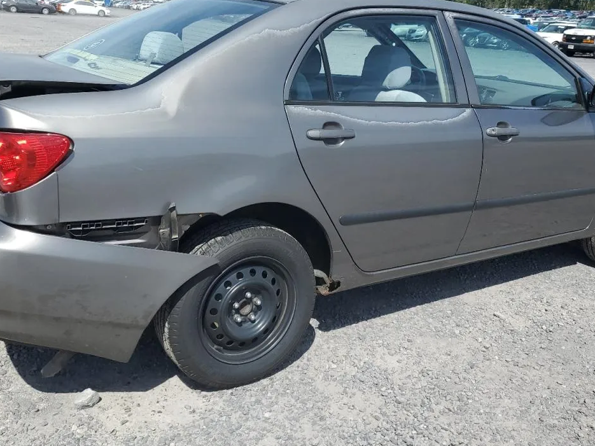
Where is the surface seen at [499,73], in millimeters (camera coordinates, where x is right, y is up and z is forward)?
(1173, 867, 3879)

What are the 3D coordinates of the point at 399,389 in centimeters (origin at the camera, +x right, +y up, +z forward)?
(46, -76, 310)

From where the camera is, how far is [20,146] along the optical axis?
237cm

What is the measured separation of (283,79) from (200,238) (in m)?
0.78

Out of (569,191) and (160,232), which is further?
(569,191)

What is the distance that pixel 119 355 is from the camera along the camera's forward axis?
271cm

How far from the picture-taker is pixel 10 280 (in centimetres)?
241

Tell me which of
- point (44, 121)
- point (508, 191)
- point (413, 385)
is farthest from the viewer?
point (508, 191)

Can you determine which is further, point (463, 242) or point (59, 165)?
point (463, 242)

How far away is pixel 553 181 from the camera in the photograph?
392 centimetres

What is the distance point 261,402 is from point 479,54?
2176mm

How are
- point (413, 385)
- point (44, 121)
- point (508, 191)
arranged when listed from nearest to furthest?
point (44, 121)
point (413, 385)
point (508, 191)

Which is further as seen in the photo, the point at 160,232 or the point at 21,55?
the point at 21,55

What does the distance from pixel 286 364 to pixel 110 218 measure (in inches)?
47.8

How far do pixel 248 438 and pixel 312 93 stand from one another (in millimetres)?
1495

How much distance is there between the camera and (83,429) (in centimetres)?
269

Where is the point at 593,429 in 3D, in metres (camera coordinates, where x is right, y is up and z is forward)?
(1.26, -0.87, 2.90)

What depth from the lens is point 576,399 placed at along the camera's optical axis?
10.2 feet

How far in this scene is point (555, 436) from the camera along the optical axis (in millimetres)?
2840

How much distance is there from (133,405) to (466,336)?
177 centimetres

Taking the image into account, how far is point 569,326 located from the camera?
150 inches

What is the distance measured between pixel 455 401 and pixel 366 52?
1739mm

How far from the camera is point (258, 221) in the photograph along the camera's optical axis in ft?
9.66
